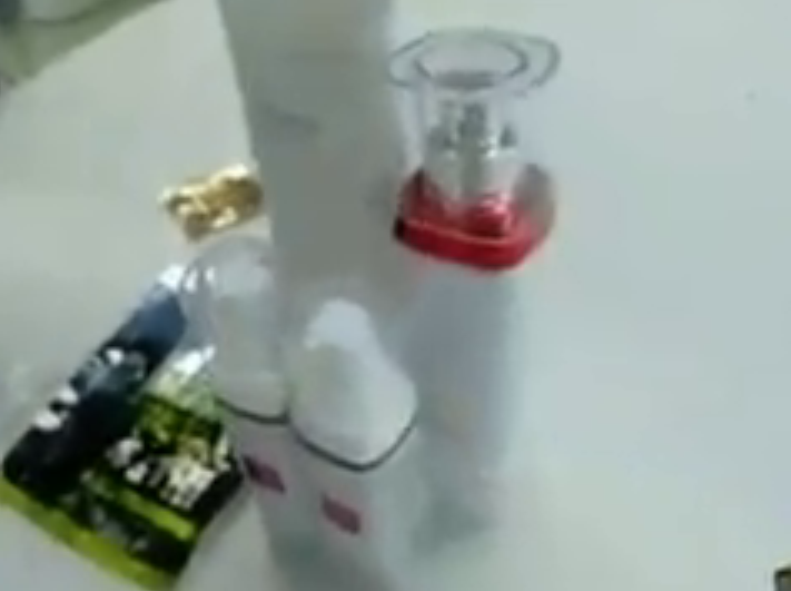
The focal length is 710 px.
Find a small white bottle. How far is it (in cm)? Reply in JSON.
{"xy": [352, 395], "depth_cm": 17.0}
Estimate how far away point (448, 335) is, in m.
0.19
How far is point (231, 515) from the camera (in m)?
0.26
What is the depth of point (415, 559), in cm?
23.9
